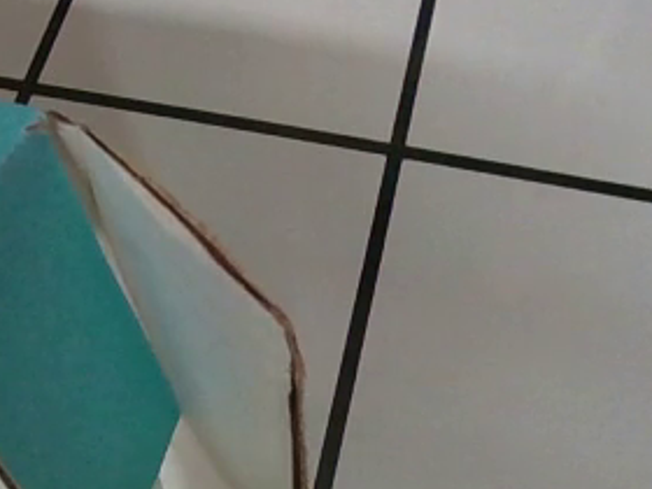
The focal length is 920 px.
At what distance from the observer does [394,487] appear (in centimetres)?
19.4

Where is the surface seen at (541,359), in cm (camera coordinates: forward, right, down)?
(20.9, 4.8, 2.6)

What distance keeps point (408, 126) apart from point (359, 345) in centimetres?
6.2

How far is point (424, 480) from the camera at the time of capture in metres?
0.20

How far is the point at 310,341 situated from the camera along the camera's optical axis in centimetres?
21.1

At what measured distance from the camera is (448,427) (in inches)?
7.91

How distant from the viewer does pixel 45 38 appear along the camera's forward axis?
0.25m

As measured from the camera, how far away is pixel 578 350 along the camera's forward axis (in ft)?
0.69

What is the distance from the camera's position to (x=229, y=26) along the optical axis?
0.837 feet

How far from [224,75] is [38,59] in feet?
0.17

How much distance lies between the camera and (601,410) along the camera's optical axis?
0.20m

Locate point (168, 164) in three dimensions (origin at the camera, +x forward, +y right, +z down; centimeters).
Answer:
(23.3, -4.0, -2.0)

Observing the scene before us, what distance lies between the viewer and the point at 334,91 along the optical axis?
0.24m

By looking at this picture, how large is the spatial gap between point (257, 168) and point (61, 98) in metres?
0.06

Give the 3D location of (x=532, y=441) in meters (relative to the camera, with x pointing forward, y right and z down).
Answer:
(0.200, 0.044, 0.043)
